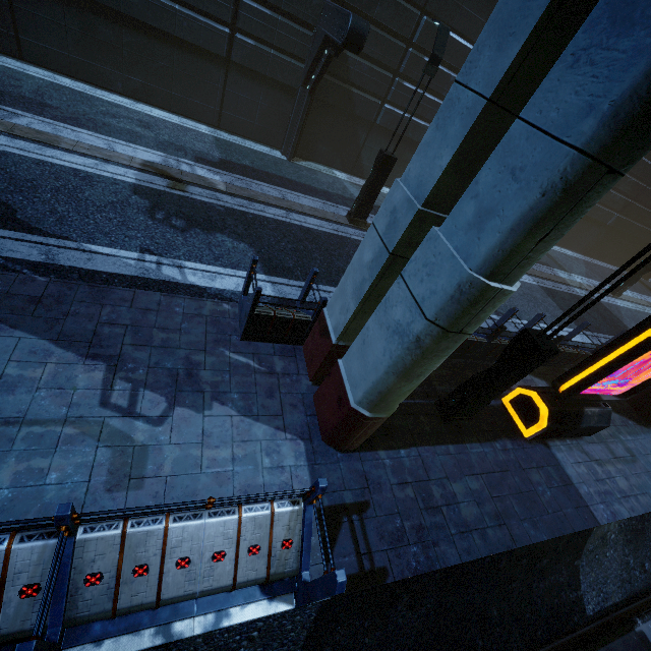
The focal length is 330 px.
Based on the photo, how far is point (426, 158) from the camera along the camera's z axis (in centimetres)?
376

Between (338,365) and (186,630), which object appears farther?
(338,365)

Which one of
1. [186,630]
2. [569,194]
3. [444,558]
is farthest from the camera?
[444,558]

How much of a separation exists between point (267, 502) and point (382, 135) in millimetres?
15220

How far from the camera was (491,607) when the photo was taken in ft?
17.7

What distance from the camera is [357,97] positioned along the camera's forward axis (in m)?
12.9

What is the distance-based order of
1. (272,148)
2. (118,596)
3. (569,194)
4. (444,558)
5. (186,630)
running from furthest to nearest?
(272,148), (444,558), (186,630), (118,596), (569,194)

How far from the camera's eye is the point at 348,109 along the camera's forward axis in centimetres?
1312

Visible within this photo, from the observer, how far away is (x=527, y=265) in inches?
117

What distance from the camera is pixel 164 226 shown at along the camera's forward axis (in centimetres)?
754

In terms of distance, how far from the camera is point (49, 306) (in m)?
5.13

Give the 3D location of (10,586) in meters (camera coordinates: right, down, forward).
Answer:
(-2.64, 2.19, 2.73)

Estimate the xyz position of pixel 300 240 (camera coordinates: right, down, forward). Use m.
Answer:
(-0.73, -2.47, 9.48)

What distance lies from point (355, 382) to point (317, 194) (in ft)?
31.5

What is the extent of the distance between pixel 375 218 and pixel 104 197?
6.57 metres

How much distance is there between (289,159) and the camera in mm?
13383

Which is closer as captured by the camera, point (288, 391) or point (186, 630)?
point (186, 630)

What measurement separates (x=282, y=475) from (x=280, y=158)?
12.5 metres

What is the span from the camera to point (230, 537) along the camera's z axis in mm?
3488

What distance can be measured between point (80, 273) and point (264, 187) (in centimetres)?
674

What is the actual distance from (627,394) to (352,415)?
7.13 metres

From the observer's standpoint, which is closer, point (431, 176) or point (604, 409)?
point (431, 176)

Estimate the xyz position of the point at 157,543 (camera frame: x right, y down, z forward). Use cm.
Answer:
(-165, 214, 320)
